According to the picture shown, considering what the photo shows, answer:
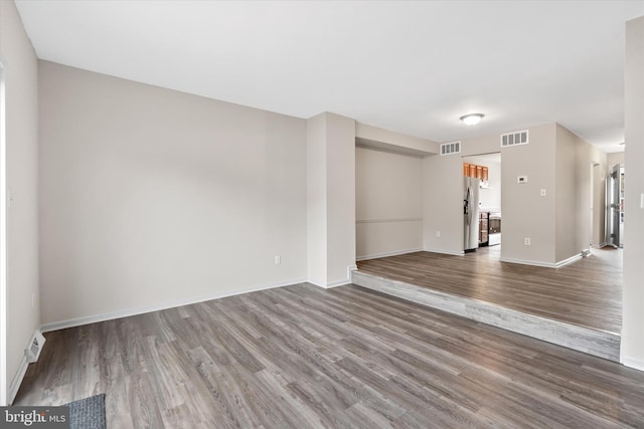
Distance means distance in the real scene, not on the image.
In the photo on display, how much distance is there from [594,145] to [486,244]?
10.6 ft

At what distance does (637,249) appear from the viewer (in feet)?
7.12

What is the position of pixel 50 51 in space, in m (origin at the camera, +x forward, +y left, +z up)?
(2.68, 2.50, 1.50)

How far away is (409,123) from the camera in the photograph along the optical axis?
16.4 ft

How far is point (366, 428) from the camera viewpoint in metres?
1.61

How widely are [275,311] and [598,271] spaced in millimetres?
5137

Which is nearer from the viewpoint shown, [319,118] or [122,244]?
[122,244]

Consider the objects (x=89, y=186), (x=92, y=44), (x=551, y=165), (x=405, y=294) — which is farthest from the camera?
(x=551, y=165)

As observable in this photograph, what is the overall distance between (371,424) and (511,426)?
2.53ft

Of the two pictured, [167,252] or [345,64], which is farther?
[167,252]

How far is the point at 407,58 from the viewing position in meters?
2.82

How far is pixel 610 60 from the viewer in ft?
9.24

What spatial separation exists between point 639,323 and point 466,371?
4.37 feet

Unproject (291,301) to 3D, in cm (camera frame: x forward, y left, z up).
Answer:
(378, 40, -114)

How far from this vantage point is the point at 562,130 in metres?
5.16

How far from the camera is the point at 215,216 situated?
12.7ft

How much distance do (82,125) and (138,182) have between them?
75cm

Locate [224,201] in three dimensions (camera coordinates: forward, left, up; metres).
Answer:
(3.93, 1.31, 0.18)

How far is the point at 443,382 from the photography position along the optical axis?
2.03 m

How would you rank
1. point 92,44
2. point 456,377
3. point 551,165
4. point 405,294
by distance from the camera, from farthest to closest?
point 551,165 → point 405,294 → point 92,44 → point 456,377

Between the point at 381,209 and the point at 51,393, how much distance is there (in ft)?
17.5

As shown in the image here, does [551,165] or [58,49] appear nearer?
[58,49]

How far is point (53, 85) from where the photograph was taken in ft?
9.43
